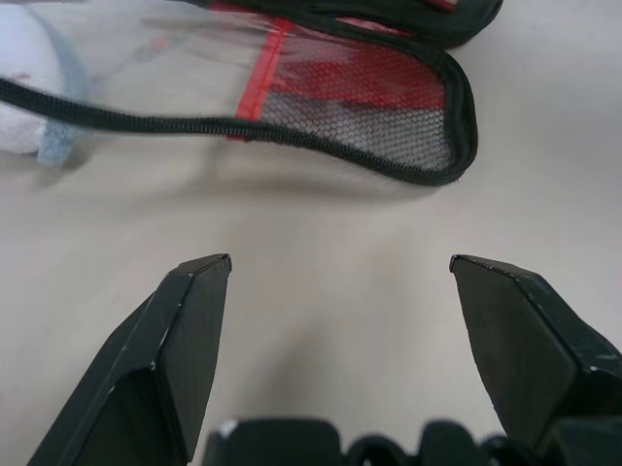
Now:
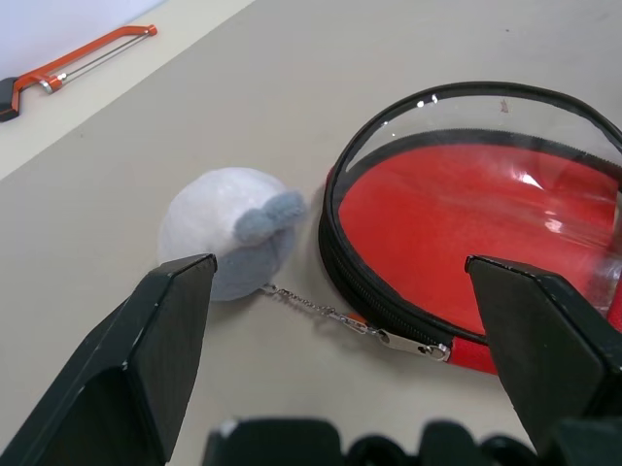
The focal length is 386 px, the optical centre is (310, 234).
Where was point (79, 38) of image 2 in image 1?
out of view
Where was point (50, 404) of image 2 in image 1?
on the gripper
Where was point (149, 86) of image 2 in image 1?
out of view
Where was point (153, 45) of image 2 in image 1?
out of view
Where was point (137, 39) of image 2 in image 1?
out of view
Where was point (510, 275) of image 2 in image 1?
on the gripper
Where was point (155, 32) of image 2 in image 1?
out of view
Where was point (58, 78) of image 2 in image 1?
out of view
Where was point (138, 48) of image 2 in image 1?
out of view
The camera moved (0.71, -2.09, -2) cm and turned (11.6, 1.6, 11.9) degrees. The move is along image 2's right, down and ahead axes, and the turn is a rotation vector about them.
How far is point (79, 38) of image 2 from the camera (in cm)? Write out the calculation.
Same point in image 1: out of view, so can't triangulate
Depth by eye ≈ 51.0 cm
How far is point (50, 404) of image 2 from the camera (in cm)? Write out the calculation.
Same point in image 1: it moves with the camera, so can't triangulate
Depth by eye ≈ 5.5 cm
